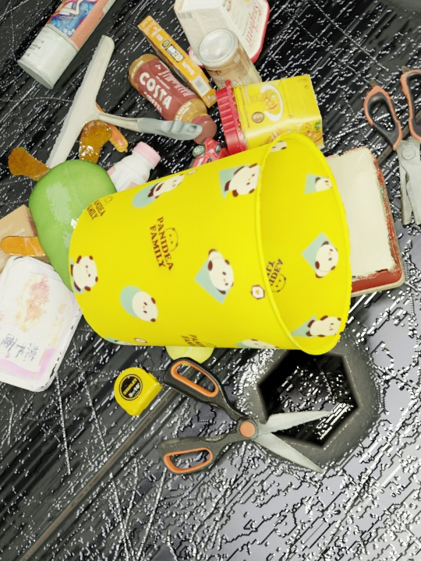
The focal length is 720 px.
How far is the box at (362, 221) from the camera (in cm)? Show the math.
Endpoints: (351, 149), (380, 291)
Physical size ≈ 17.6 cm
Size in the image = sqrt((380 - 351)^2 + (291 - 149)^2) = 145 px
Distance from the camera = focal length * physical size / size in the image = 720 * 17.6 / 145 = 87.4 cm
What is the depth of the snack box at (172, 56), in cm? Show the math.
Endpoints: (142, 21), (216, 102)
Physical size ≈ 16.3 cm
Size in the image = sqrt((216 - 142)^2 + (102 - 21)^2) = 110 px
Distance from the camera = focal length * physical size / size in the image = 720 * 16.3 / 110 = 106.7 cm
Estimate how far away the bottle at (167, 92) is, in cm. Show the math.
Endpoints: (133, 61), (212, 138)
Physical size ≈ 16.3 cm
Size in the image = sqrt((212 - 133)^2 + (138 - 61)^2) = 110 px
Distance from the camera = focal length * physical size / size in the image = 720 * 16.3 / 110 = 106.7 cm
